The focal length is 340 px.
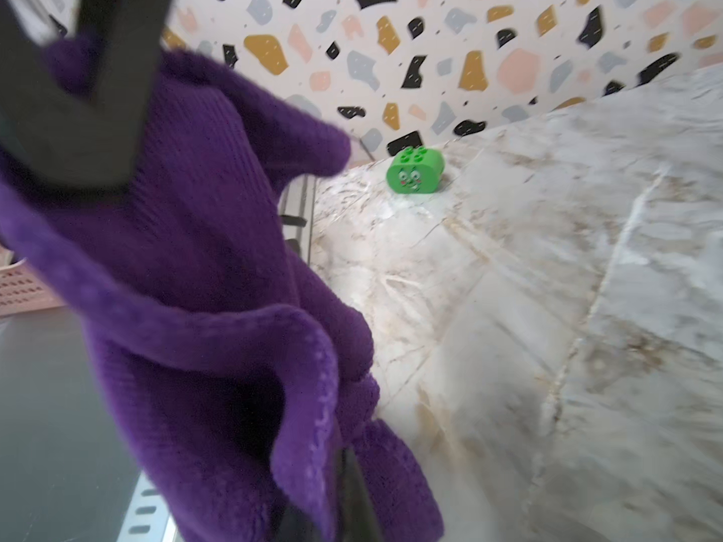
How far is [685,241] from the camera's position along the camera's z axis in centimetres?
29.1

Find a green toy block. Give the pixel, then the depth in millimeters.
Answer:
(415, 171), 399 millimeters

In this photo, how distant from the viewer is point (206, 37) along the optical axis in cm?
45.2

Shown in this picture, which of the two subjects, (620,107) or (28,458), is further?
(620,107)

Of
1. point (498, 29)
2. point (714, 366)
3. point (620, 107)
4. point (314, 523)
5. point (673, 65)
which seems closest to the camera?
point (314, 523)

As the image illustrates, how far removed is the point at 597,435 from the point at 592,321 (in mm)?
80

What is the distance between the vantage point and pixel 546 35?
48.0 cm

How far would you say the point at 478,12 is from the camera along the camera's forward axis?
1.504 ft

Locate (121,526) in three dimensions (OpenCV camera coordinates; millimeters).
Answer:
(-175, 174, 227)

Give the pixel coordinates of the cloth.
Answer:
[194, 268]

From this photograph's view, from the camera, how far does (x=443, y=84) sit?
510 millimetres

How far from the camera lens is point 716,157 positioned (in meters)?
0.345

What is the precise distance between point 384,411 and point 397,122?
429 mm

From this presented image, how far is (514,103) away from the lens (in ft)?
1.745

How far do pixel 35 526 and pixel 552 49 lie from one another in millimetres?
740

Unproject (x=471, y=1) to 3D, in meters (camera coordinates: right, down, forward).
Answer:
(0.138, -0.321, 0.451)

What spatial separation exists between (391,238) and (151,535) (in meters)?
0.314

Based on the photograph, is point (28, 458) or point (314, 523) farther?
point (28, 458)

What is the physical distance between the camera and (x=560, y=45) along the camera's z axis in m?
0.488
